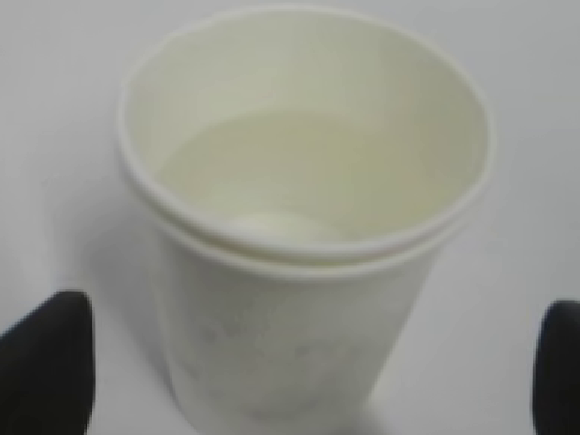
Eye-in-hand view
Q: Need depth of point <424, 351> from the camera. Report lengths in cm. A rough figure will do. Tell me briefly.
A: Point <424, 351> appears at a camera distance of 21 centimetres.
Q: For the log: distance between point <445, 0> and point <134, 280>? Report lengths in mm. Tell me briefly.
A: Between point <445, 0> and point <134, 280>, the distance is 222 millimetres.
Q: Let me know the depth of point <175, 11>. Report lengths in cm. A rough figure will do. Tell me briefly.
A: The distance from the camera to point <175, 11> is 33 centimetres.
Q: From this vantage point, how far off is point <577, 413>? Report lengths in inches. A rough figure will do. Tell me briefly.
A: The distance between the lens and point <577, 413> is 4 inches.
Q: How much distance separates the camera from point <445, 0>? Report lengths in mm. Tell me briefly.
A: Along the camera's viewing axis, point <445, 0> is 357 millimetres out.
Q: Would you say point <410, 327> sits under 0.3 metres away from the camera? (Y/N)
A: Y
